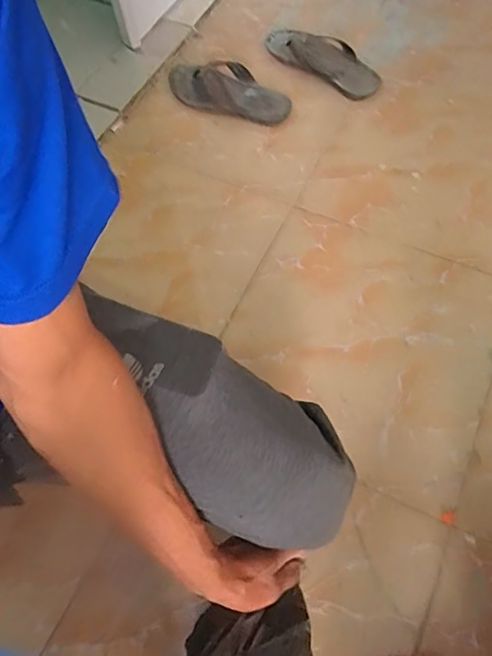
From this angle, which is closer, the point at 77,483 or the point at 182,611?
the point at 77,483

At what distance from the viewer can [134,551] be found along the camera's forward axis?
0.665 metres

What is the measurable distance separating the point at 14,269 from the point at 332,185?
0.724 metres

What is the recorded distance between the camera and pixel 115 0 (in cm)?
99.1

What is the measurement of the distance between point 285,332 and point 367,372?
0.457 feet

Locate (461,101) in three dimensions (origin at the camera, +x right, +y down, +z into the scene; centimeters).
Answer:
(43.3, -45.5, 96.6)

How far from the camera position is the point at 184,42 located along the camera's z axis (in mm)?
1075

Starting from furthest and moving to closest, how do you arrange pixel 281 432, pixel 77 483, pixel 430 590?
pixel 430 590
pixel 281 432
pixel 77 483

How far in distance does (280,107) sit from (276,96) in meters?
0.026

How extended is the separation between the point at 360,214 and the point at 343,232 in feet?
0.169

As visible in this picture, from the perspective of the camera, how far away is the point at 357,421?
0.725 meters

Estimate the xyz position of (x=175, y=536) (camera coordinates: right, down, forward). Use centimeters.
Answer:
(-6.2, 18.4, 45.2)

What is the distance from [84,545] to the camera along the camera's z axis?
672mm

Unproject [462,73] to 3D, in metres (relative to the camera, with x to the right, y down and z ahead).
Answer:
(0.453, -0.532, 1.000)

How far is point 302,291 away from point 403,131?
0.423 metres

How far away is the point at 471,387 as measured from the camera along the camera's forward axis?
0.721m

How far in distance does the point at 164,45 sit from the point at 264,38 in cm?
22.5

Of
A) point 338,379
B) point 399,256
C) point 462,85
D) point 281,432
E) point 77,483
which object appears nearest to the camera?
point 77,483

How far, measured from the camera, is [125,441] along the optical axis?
16.24 inches

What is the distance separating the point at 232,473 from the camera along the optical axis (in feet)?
1.490

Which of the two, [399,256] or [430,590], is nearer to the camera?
[430,590]

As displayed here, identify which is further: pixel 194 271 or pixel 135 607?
pixel 194 271

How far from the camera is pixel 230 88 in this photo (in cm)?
100.2
